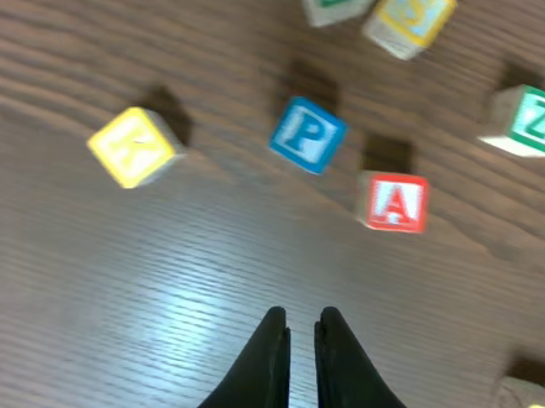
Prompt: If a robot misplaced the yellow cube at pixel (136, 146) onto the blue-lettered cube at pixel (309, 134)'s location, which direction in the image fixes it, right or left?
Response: Left

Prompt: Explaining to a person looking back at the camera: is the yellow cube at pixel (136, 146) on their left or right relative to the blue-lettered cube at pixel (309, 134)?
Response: Right

